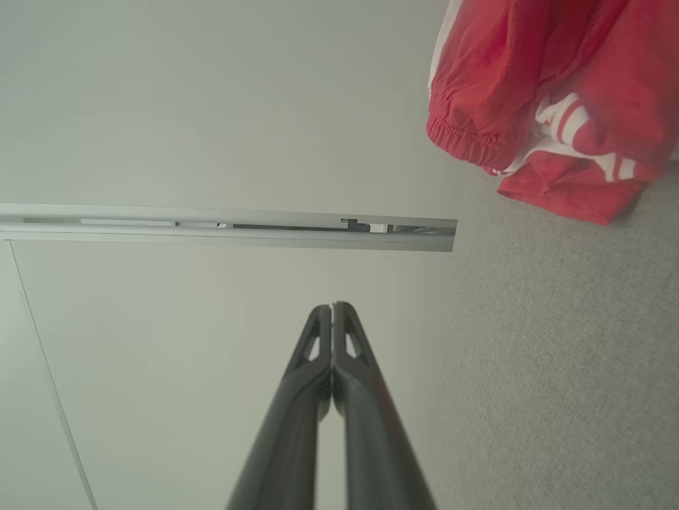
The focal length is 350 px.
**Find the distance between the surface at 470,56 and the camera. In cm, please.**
22.0 cm

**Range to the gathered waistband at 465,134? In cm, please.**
21.8 cm

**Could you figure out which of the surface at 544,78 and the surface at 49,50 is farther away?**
the surface at 49,50

